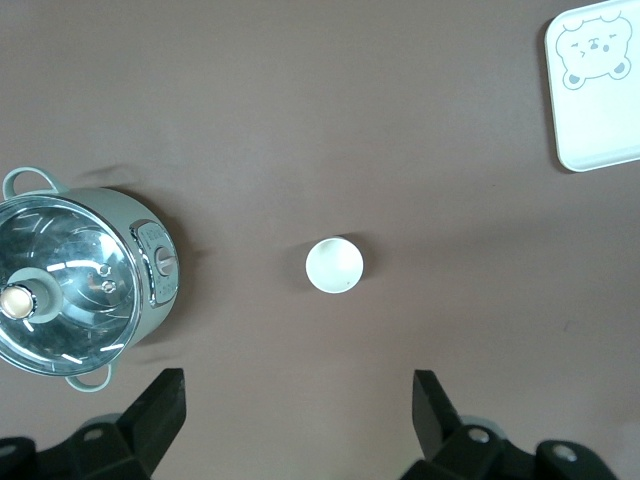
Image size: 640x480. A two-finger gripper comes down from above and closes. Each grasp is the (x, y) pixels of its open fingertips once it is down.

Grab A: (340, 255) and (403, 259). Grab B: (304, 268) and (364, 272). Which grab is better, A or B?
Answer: B

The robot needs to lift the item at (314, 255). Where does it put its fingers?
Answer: [[303, 260], [366, 262]]

